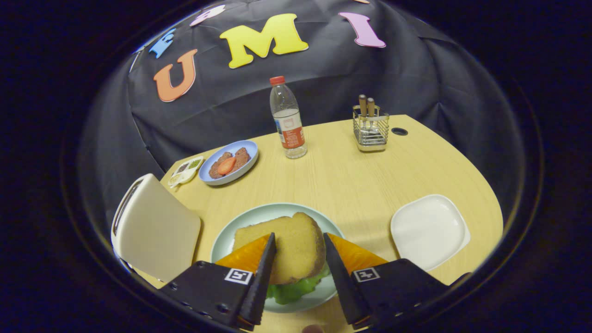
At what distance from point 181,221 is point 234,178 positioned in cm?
19.1

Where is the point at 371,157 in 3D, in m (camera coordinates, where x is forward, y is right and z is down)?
(0.324, 0.167, -0.033)

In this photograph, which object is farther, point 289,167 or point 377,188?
point 289,167

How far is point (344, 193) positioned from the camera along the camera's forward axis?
0.258 metres

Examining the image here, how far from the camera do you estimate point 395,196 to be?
0.720 feet

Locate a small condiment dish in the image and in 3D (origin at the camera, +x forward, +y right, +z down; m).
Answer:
(185, 170), at (0.454, -0.452, 0.008)

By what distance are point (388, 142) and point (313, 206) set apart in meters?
0.292

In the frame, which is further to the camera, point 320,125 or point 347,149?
point 320,125

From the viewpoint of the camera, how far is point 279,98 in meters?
0.288

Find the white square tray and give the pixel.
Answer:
(427, 229)

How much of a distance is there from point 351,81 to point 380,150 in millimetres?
437

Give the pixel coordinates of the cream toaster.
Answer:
(155, 226)

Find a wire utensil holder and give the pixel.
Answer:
[370,131]

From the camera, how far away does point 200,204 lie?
1.052ft

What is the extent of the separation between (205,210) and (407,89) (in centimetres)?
100.8

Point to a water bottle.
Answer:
(287,120)

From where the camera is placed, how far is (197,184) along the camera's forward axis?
0.405 m

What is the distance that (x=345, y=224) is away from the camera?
207 millimetres

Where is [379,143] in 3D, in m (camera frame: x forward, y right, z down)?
(0.321, 0.193, -0.073)

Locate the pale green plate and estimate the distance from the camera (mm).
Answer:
[259,213], 236 mm

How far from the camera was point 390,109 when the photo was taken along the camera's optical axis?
1.993ft

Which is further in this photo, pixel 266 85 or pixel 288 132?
pixel 266 85

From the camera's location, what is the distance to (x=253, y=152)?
0.437m
